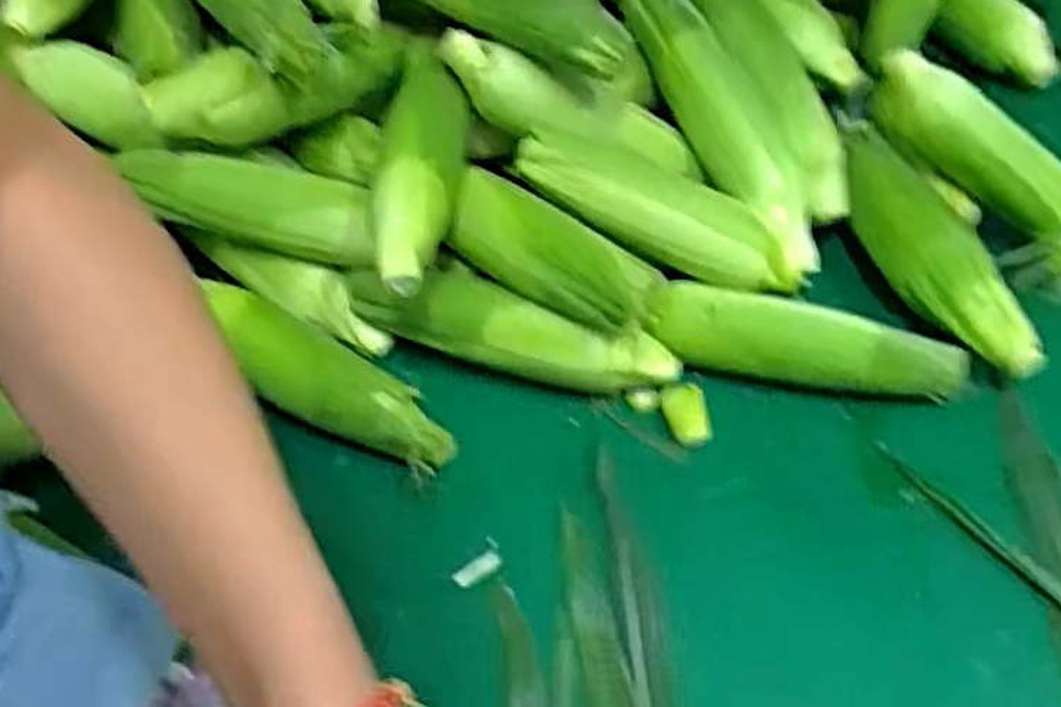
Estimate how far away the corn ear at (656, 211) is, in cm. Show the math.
Edge pixels: (517, 146), (802, 281)
True size: about 21.1 cm
Size in pixels = sqrt((802 - 517)^2 + (281 - 146)^2) = 315 px
Focal length: about 900 px
Depth = focal length * true size / size in pixels = 900 * 21.1 / 315 = 60.3 cm
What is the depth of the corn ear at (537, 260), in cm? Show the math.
Edge pixels: (456, 202), (643, 313)
True size: about 14.3 cm
Size in pixels = sqrt((643 - 456)^2 + (313 - 202)^2) = 217 px
Depth = focal length * true size / size in pixels = 900 * 14.3 / 217 = 59.3 cm
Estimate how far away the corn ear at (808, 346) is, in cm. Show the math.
Edge pixels: (647, 317), (969, 373)
True size: about 21.7 cm
Size in pixels = sqrt((969 - 647)^2 + (373 - 317)^2) = 327 px
Depth = focal length * true size / size in pixels = 900 * 21.7 / 327 = 59.7 cm
